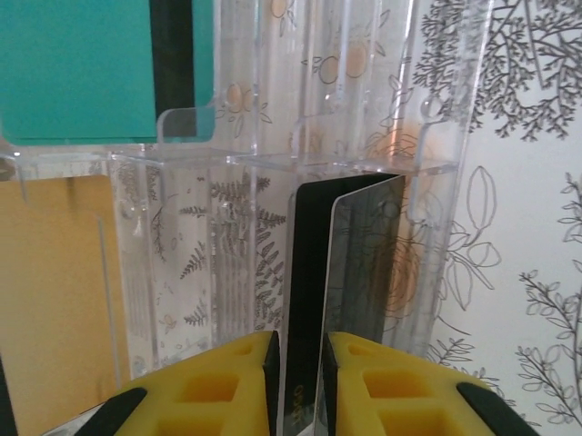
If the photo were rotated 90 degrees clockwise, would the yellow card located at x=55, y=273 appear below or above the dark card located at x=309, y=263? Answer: above
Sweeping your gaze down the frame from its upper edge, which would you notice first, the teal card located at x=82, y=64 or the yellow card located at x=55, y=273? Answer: the teal card
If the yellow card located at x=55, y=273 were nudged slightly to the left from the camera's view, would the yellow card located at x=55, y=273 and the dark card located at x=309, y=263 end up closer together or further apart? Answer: further apart
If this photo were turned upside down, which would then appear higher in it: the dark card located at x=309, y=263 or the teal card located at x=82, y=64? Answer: the dark card
